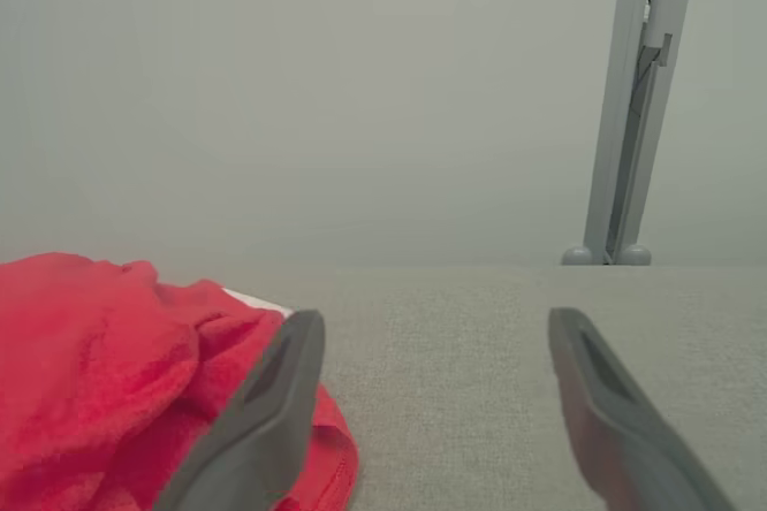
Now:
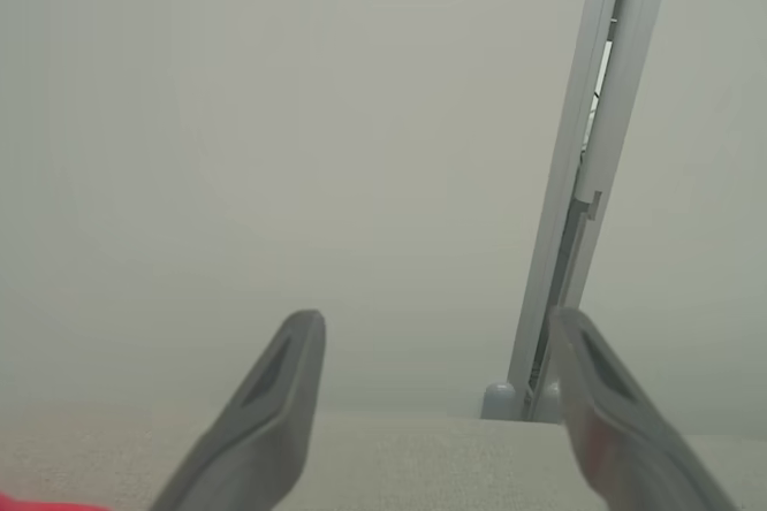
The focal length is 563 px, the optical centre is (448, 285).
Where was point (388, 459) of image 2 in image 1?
[465, 291]
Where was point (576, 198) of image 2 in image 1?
[644, 44]
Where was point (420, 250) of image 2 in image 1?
[487, 117]
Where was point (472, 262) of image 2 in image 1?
[540, 125]
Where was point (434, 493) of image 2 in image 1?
[508, 313]
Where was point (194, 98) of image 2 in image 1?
out of view
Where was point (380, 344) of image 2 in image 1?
[456, 217]
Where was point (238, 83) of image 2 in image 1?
out of view
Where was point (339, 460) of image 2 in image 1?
[420, 294]
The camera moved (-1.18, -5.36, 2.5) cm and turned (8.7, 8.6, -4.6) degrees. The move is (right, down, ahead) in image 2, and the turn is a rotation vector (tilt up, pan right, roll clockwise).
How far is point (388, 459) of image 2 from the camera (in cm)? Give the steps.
In image 1: (465, 291)
Lens distortion: small
With the camera's turn undone = (465, 291) rotated by (-8.7, -8.6, 4.6) degrees = (376, 376)
Parallax in y = 376 - 459 = -83 px
Pixels from centre = 376 - 285 = 91 px
Depth = (focal length * move down - pixels from centre * move ahead) / parallax = (563 * (-5.36) - 91 * 2.5) / (-83) = (-3017.68 - 227.5) / (-83) = -3245.18 / (-83) = 39.1 cm
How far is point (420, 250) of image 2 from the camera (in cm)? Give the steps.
In image 1: (487, 117)
Lens distortion: small
With the camera's turn undone = (487, 117) rotated by (-8.7, -8.6, 4.6) degrees = (412, 207)
Parallax in y = 207 - 250 = -43 px
Pixels from centre = 207 - 285 = -78 px
Depth = (focal length * move down - pixels from centre * move ahead) / parallax = (563 * (-5.36) - (-78) * 2.5) / (-43) = (-3017.68 - (-195)) / (-43) = -2822.68 / (-43) = 65.6 cm
